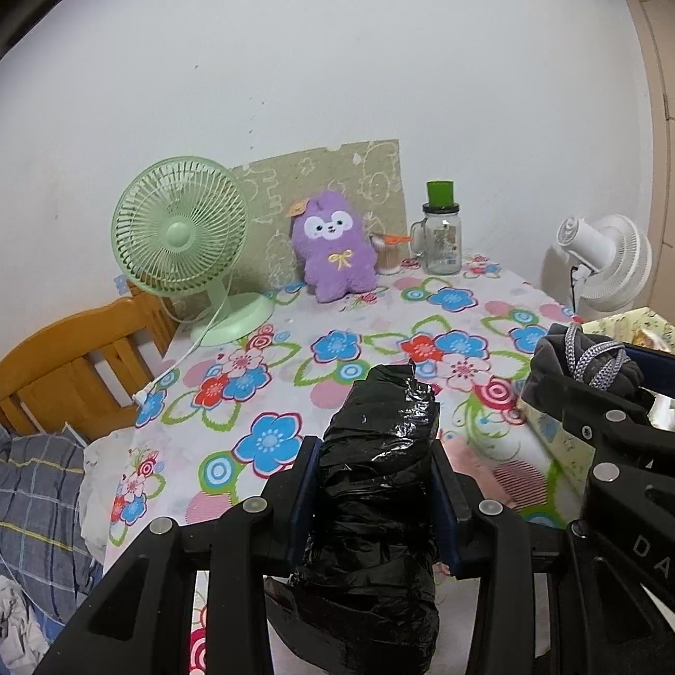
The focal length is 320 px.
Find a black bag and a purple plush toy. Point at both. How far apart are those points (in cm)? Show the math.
Black bag: pixel (358, 608), depth ≈ 6.2 cm
Purple plush toy: pixel (329, 240), depth ≈ 54.7 cm
Difference in the image plane ≈ 29.2 cm
Depth difference = 54.7 − 6.2 = 48.5 cm
Total distance = √(difference in the image plane² + depth difference²) = √(29.2² + 48.5²) = 56.6 cm
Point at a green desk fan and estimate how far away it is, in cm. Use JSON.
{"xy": [179, 224], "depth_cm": 35.0}
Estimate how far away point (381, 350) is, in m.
0.435
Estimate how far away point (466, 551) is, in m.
0.062
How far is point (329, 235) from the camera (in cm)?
54.8
